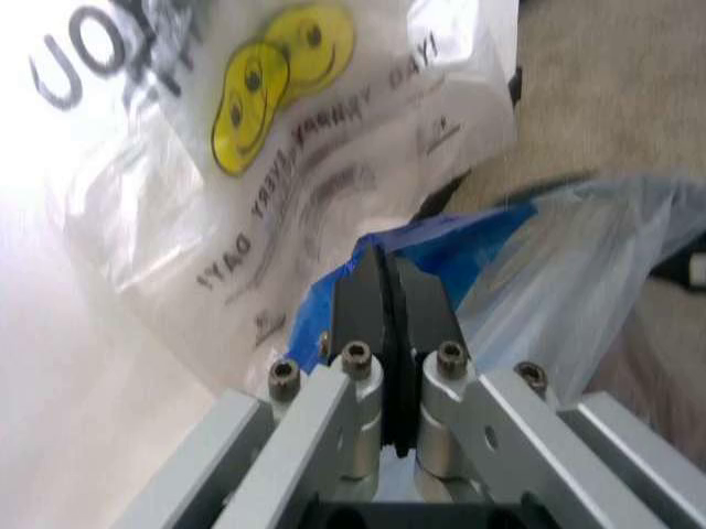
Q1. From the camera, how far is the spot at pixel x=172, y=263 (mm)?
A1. 282 millimeters

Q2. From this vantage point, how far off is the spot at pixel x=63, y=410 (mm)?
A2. 321 millimeters

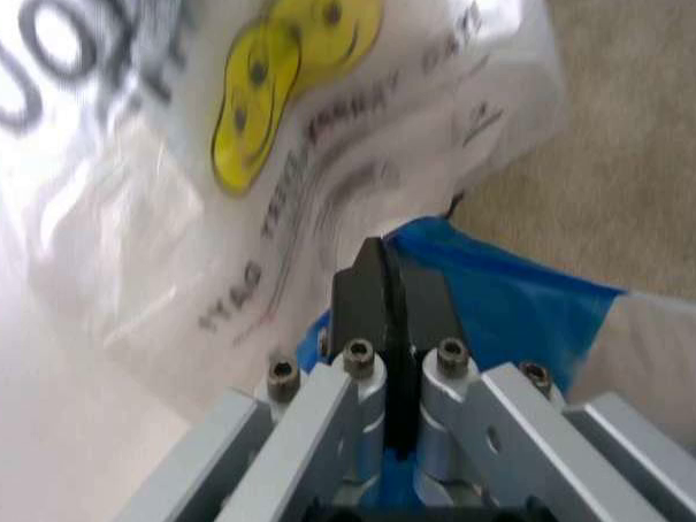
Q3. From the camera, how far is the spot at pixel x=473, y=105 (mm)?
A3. 310 millimeters

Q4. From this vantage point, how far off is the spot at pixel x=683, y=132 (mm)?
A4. 563 millimeters

